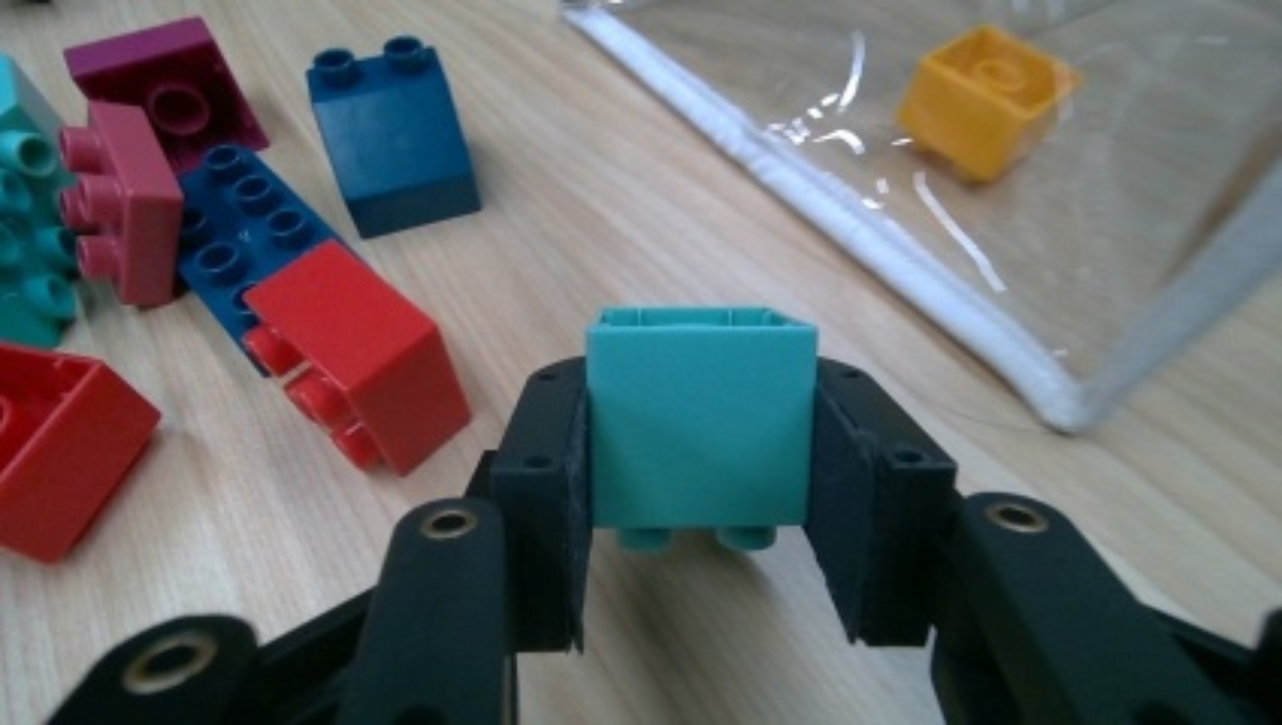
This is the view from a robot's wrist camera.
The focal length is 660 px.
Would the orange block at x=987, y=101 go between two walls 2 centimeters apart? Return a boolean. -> false
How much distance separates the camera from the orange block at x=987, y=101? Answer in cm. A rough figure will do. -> 16 centimeters
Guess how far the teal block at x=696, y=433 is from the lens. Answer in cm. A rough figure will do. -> 9 centimeters
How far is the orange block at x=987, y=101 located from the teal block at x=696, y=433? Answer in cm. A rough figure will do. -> 13 centimeters
